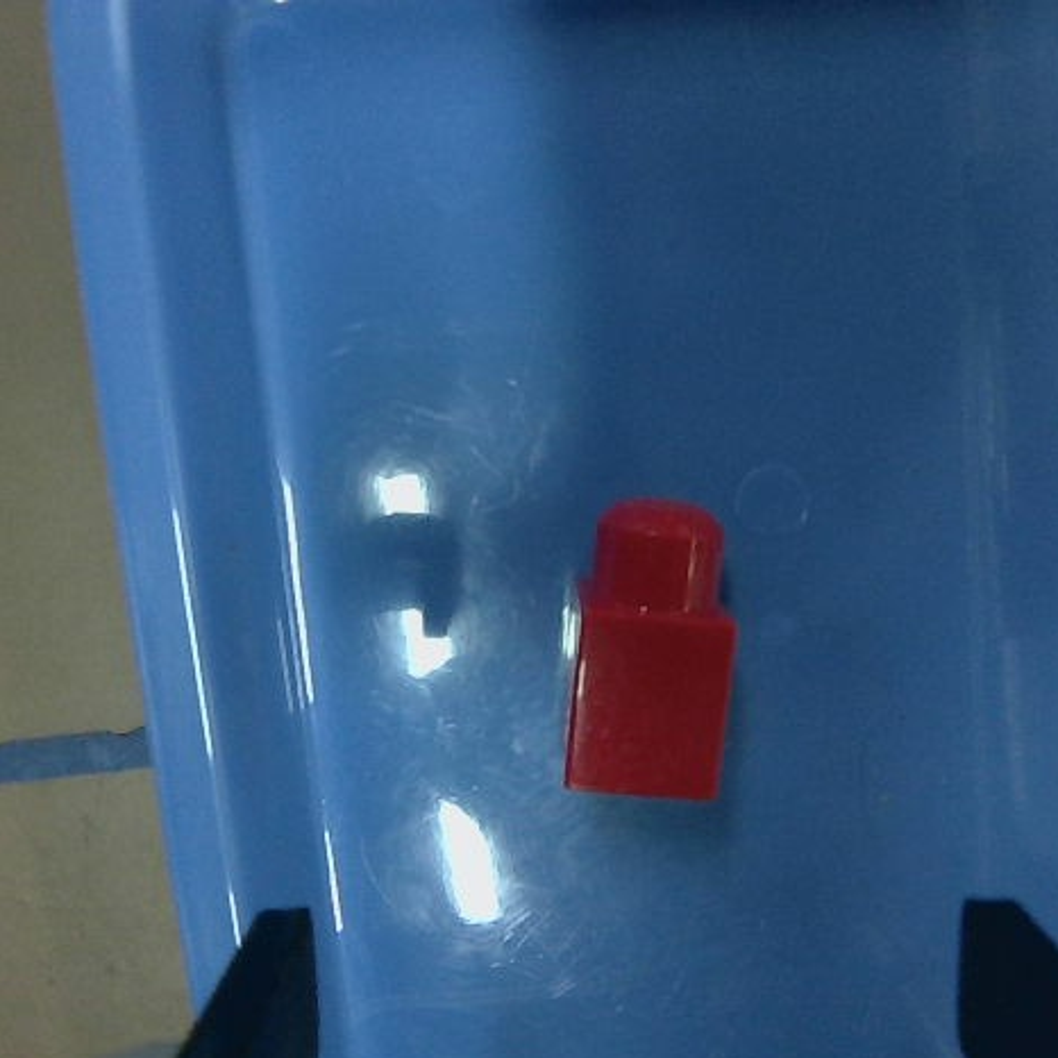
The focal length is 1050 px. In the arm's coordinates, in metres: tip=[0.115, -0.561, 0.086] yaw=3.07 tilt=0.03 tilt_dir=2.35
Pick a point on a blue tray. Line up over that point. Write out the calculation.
Blue tray: pixel (877, 282)
Going straight down, the gripper lands at: (606, 802)
Offset right in the picture ≈ 0.062 m
Offset up in the picture ≈ 0.103 m
Picture right, in the arm's axes = (cos(yaw), sin(yaw)) = (cos(3.07), sin(3.07)) = (-0.997, 0.072)
Picture up, in the arm's axes = (-sin(yaw), cos(yaw)) = (-0.072, -0.997)
Move = offset right × picture right + offset up × picture up = 0.062 × (-0.997, 0.072) + 0.103 × (-0.072, -0.997) = (-0.069, -0.098) m
Goal = tip + move = (0.115, -0.561) + (-0.069, -0.098) = (0.046, -0.659) m
Length of the move = √((-0.069)² + (-0.098)²) = 0.120 m
Lined up to begin with (within 0.02 m)? 0.120 ≥ 0.02, so no
